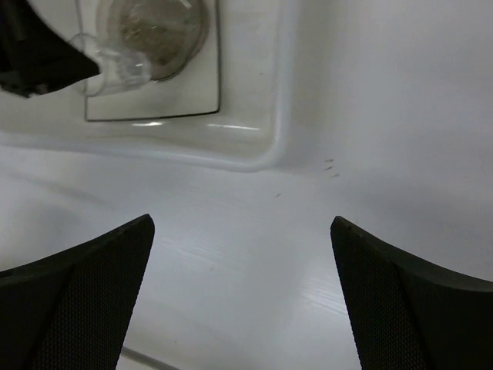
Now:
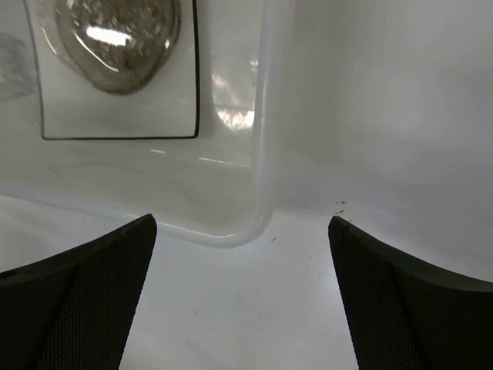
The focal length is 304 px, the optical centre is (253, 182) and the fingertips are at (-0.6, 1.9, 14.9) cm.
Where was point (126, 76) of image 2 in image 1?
[159, 70]
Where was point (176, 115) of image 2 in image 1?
[200, 97]
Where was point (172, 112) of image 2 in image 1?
[197, 95]
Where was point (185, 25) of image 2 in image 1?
[210, 30]
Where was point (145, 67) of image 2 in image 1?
[175, 62]
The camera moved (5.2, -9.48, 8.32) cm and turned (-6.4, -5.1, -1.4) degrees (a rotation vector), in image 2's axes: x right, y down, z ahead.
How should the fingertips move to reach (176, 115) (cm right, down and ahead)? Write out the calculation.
In image 1: (200, 97)
Lens distortion: small
Without the rotation = (200, 97) rotated by (6.4, 5.1, 1.4) degrees = (229, 59)
Shift in y = 59 - 115 = -56 px
Pixels from centre = 59 - 182 = -123 px
Depth = (focal length * move down - pixels from centre * move ahead) / shift = (304 * (-9.48) - (-123) * 8.32) / (-56) = (-2881.92 - (-1023.36)) / (-56) = -1858.56 / (-56) = 33.2 cm
Right of the camera = (x - centre x) * depth / focal length = (176 - 253) * 33.2 / 304 = -8.4 cm
Down from the camera = (y - centre y) * depth / focal length = (115 - 182) * 33.2 / 304 = -7.3 cm
From the fingertips = (right, down, depth) - fingertips = (-8.4, -7.3, 33.2) - (-0.6, 1.9, 14.9) = (-7.8, -9.2, 18.3) cm
Between the fingers? no
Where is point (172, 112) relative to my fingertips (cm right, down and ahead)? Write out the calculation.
In image 1: (197, 95)
Lens distortion: small
Without the rotation = (197, 95) rotated by (6.4, 5.1, 1.4) degrees = (226, 57)
Shift in y = 57 - 112 = -55 px
Pixels from centre = 57 - 182 = -125 px
Depth = (focal length * move down - pixels from centre * move ahead) / shift = (304 * (-9.48) - (-125) * 8.32) / (-55) = (-2881.92 - (-1040)) / (-55) = -1841.92 / (-55) = 33.5 cm
Right of the camera = (x - centre x) * depth / focal length = (172 - 253) * 33.5 / 304 = -8.9 cm
Down from the camera = (y - centre y) * depth / focal length = (112 - 182) * 33.5 / 304 = -7.7 cm
From the fingertips = (right, down, depth) - fingertips = (-8.9, -7.7, 33.5) - (-0.6, 1.9, 14.9) = (-8.3, -9.6, 18.6) cm
Between the fingers? no
